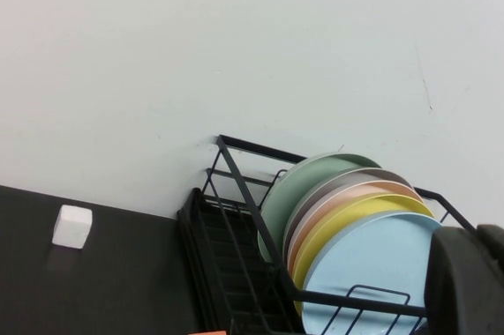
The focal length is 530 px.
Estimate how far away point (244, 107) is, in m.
0.735
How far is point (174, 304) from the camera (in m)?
0.595
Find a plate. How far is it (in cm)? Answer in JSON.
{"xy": [379, 251], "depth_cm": 61.4}
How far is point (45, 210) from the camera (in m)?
0.648
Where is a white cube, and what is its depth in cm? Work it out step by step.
Location: (71, 228)
Endpoints: (68, 246), (76, 207)
Apparent size = sqrt((76 - 68)^2 + (246 - 207)^2) = 40 px
Actual size: about 4.4 cm
Depth = focal length * actual size / apparent size = 530 * 4.4 / 40 = 58.3 cm
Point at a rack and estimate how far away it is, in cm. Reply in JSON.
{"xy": [215, 229], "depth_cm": 75.0}
